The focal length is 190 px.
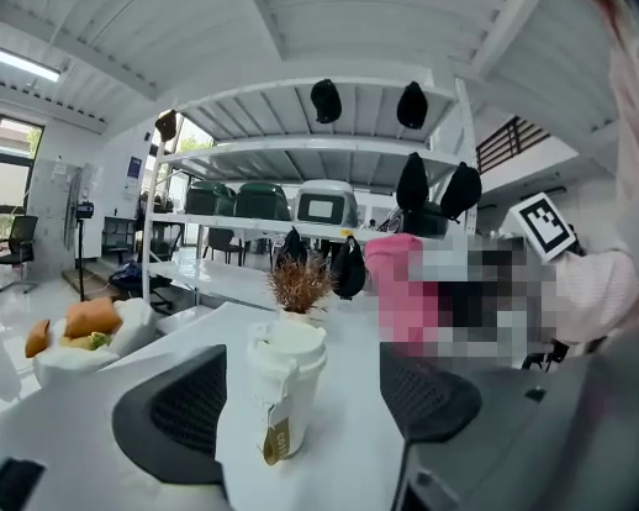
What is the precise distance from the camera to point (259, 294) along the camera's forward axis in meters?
0.97

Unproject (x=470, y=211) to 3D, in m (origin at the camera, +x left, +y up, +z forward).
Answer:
(-0.715, 0.207, 0.744)

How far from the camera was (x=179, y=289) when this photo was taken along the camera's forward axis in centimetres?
172.5

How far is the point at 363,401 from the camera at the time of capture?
1.029 ft

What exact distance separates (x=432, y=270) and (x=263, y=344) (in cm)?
18.7

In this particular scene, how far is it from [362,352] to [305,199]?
743mm

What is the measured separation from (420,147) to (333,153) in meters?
0.89

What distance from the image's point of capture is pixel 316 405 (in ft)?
0.95

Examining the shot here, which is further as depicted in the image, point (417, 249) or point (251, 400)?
point (251, 400)

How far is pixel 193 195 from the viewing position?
3.411 feet

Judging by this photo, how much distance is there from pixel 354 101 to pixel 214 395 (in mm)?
1397

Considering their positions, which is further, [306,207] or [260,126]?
[260,126]

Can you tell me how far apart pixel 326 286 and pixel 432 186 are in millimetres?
1098

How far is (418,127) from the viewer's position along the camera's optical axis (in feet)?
2.50

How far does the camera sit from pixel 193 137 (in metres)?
3.95

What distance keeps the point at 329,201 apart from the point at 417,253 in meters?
0.75

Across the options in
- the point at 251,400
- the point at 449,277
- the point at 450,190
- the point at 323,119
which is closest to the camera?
the point at 449,277

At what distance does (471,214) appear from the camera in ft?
2.44

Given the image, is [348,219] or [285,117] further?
[285,117]

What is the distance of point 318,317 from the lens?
2.426ft

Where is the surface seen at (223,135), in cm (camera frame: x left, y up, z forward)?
(88.5, 114.7, 144.9)

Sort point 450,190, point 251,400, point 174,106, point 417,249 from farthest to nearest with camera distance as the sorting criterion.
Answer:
1. point 174,106
2. point 450,190
3. point 251,400
4. point 417,249

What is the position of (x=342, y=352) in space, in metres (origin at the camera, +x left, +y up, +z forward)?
(-0.069, -0.280, 0.501)
